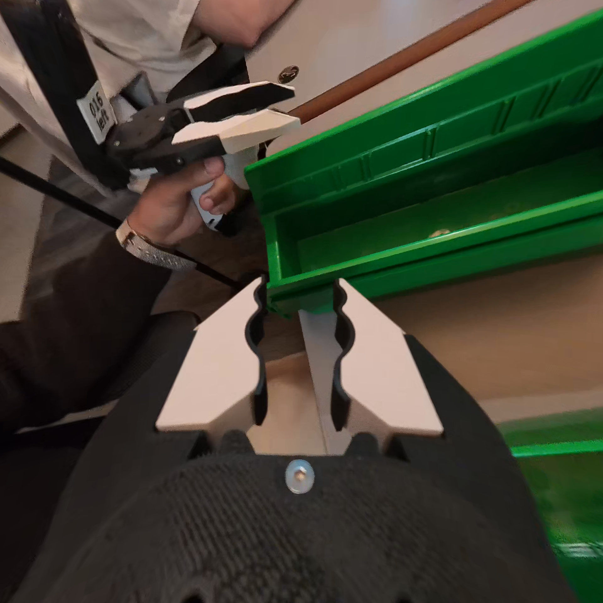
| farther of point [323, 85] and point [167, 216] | Point [323, 85]. |
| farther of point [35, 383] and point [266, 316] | Point [266, 316]. |
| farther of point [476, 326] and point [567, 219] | Point [476, 326]. |
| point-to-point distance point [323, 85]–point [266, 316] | 87 cm. |
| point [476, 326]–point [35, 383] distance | 46 cm. |
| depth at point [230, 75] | 52 cm. |
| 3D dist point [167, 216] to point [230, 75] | 46 cm. |
